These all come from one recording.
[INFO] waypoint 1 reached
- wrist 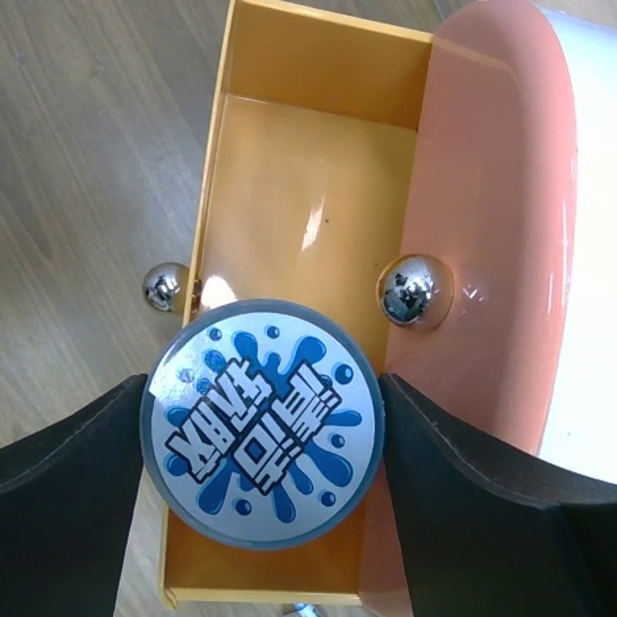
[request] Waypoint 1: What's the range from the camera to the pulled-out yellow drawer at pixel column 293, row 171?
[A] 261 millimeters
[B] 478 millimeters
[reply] [A]
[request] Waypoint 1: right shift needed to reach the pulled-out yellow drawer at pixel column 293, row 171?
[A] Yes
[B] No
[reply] [A]
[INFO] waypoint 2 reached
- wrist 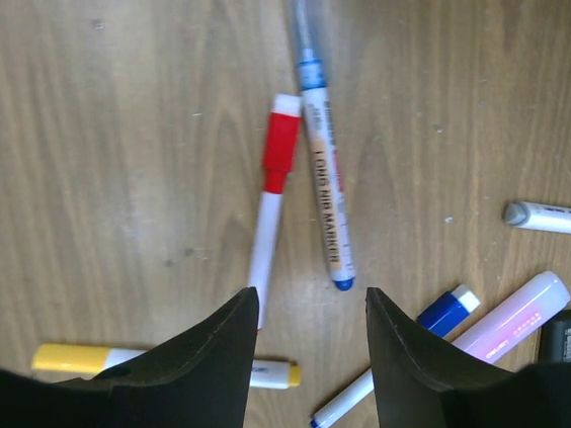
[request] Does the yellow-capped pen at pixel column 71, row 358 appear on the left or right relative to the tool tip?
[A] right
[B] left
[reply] [B]
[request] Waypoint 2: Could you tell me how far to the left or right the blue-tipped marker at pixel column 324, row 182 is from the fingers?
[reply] right by 6 millimeters
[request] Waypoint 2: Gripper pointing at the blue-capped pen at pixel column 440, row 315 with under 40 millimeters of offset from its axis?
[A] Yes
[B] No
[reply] [B]
